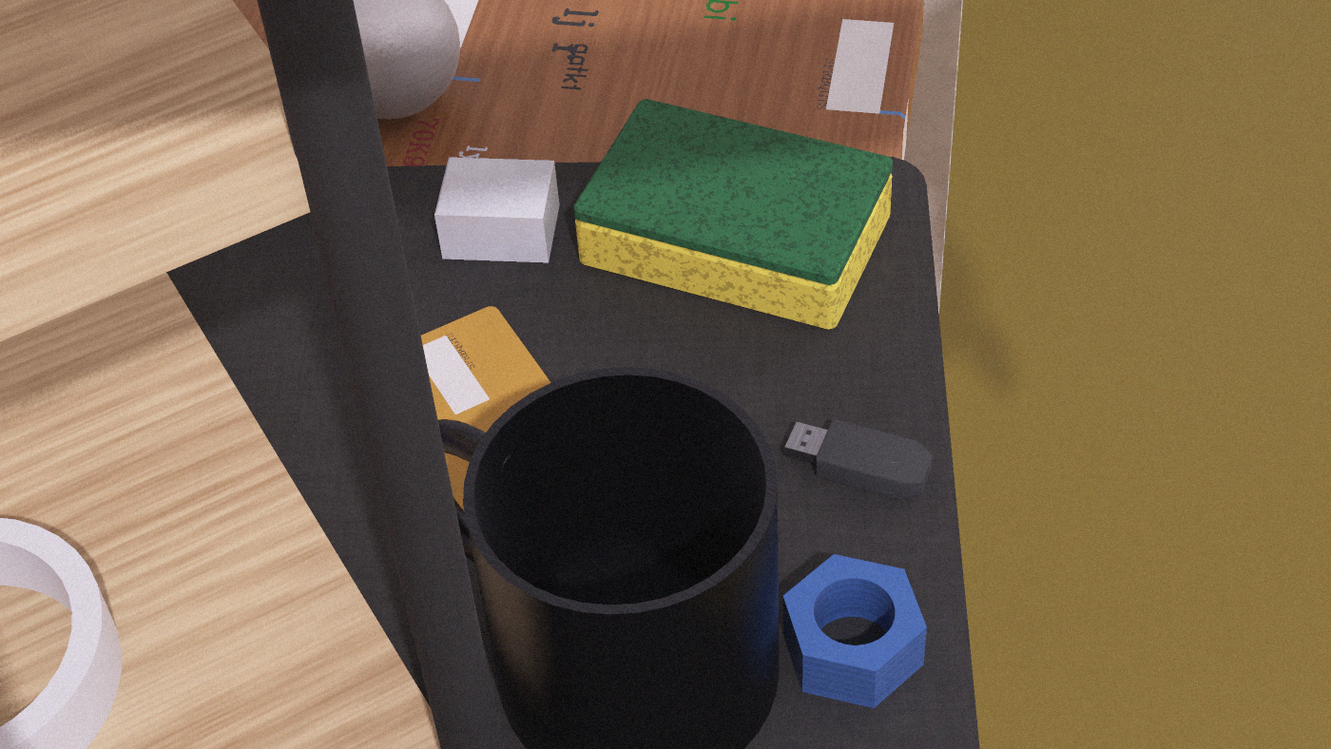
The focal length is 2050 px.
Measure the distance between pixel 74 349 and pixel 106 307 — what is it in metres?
0.021

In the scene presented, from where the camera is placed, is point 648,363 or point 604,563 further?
point 648,363

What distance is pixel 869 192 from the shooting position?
0.725 meters

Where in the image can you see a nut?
(860, 599)

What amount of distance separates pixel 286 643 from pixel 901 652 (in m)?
0.187

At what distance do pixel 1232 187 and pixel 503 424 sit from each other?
1369 millimetres

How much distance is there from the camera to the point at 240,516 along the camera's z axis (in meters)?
0.661

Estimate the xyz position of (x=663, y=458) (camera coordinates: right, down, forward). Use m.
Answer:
(-0.001, 0.025, 0.617)

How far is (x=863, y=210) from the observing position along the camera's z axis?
72.0 cm

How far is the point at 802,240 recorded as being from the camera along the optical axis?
0.711 m

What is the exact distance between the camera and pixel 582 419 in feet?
1.974

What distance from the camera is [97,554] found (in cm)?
65.3

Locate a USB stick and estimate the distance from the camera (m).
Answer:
(862, 457), 0.670 m

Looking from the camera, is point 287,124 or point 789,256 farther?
point 789,256

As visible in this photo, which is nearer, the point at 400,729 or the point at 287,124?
the point at 287,124

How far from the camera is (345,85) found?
38.3cm

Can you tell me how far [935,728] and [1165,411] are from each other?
109.2 centimetres

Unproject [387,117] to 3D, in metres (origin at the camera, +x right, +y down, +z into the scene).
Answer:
(-0.108, -0.100, 0.793)

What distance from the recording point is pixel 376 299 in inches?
16.68
